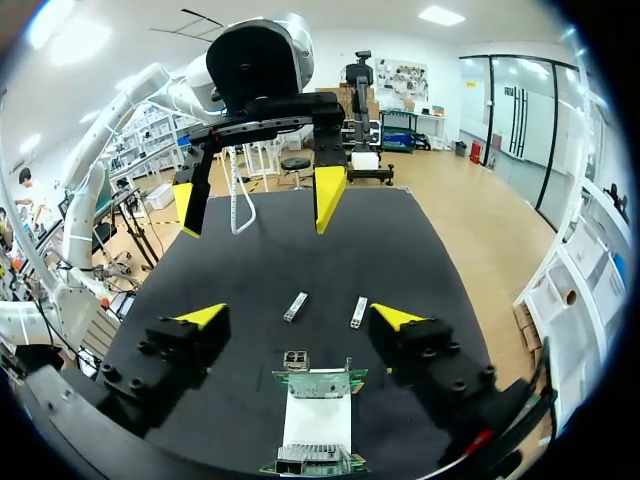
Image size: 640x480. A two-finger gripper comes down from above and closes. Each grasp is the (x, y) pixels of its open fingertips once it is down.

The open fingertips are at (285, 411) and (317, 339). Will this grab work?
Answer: Yes

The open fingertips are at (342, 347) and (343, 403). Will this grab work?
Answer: Yes

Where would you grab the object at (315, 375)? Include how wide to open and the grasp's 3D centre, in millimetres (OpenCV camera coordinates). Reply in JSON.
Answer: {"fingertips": [[265, 377], [377, 378]], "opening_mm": 85, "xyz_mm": [11, 111, 129]}

